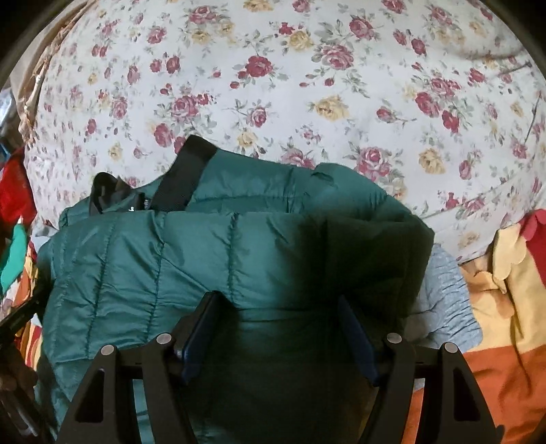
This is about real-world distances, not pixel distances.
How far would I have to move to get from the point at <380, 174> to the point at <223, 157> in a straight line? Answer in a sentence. The point at <380, 174> and the point at <223, 157> sit about 12.5 cm from each other.
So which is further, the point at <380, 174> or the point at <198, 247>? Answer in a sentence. Comparing how far the point at <380, 174> and the point at <198, 247> are from the camera, the farther is the point at <380, 174>.
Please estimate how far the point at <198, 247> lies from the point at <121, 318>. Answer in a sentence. The segment joining the point at <198, 247> and the point at <121, 318> has a length of 7.6 cm.
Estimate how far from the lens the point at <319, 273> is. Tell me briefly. The point at <319, 273> sits 10.1 cm from the camera.
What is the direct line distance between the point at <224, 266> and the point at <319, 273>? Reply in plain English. Straight-line distance, the point at <224, 266> to the point at <319, 273>: 4.8 cm.
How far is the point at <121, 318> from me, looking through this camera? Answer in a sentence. The picture puts the point at <121, 318> at a depth of 10.5 cm.
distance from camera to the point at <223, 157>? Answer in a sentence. The z-distance from the camera to the point at <223, 157> is 14.7 cm.
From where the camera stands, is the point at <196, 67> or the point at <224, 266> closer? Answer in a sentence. Comparing how far the point at <196, 67> and the point at <224, 266> are from the camera, the nearer is the point at <224, 266>.
